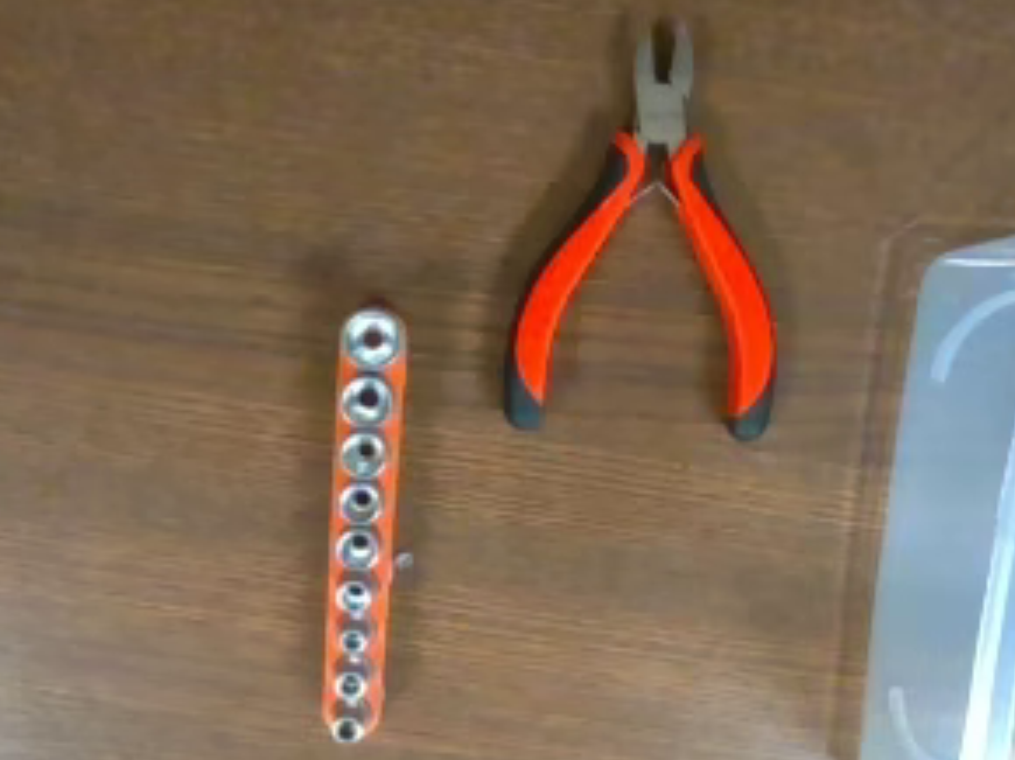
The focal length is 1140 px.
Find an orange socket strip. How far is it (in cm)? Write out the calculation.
Location: (372, 348)
Opposite edges: (350, 741), (375, 311)
Apparent size = √((375 − 350)² + (741 − 311)²) = 431 px
Real size ≈ 12.1 cm
Depth = focal length × real size ÷ apparent size = 1140 × 12.1 ÷ 431 = 32.0 cm
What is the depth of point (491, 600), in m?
0.328
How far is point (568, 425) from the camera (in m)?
0.321
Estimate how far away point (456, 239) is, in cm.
31.2
